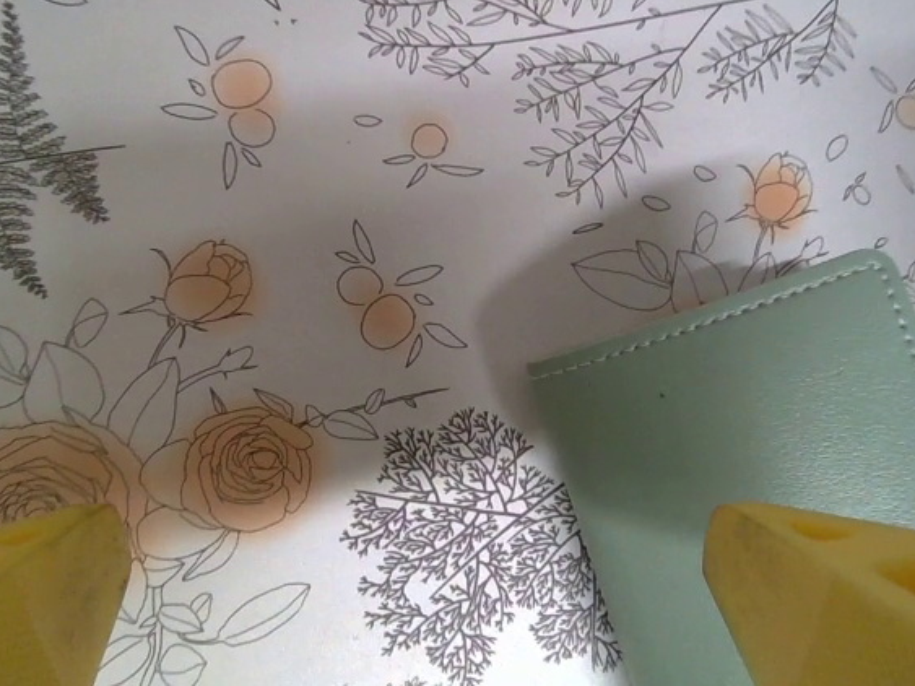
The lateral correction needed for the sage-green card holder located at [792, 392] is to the right.
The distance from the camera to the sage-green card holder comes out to 11.6 cm.
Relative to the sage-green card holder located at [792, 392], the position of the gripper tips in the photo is lower.
